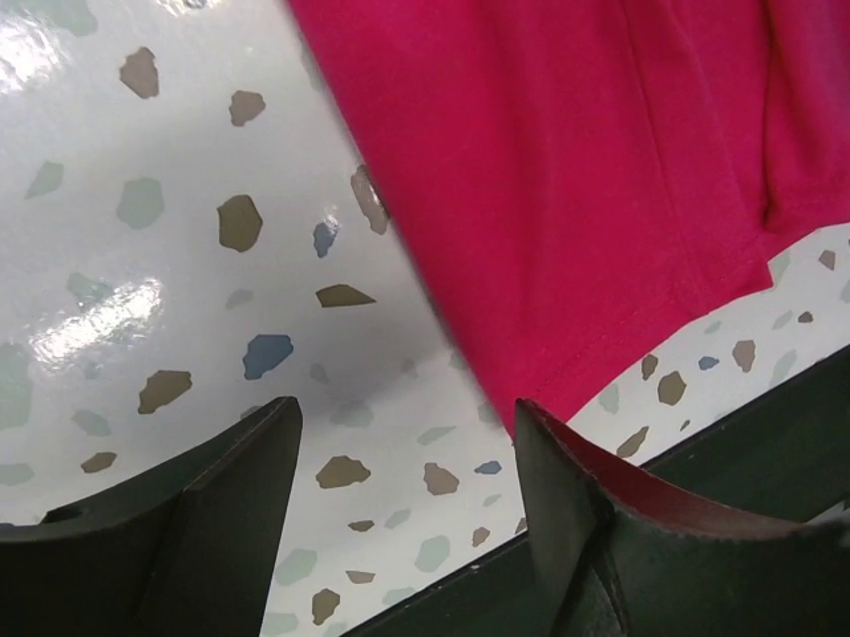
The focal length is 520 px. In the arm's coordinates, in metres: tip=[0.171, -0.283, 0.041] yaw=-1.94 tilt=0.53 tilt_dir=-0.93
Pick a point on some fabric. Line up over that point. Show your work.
Fabric: at (594, 169)
Going straight down, the gripper lands at: (380, 358)
Offset right in the picture ≈ 0.075 m
Offset up in the picture ≈ 0.061 m
Picture right, in the arm's axes = (cos(yaw), sin(yaw)) = (cos(-1.94), sin(-1.94)) = (-0.361, -0.933)
Picture up, in the arm's axes = (-sin(yaw), cos(yaw)) = (0.933, -0.361)
Move = offset right × picture right + offset up × picture up = 0.075 × (-0.361, -0.933) + 0.061 × (0.933, -0.361) = (0.030, -0.092) m
New position = tip + move = (0.171, -0.283) + (0.030, -0.092) = (0.201, -0.375) m
Length of the move = √(0.030² + (-0.092)²) = 0.097 m
Lined up before the move (within 0.02 m)? 0.097 ≥ 0.02, so no
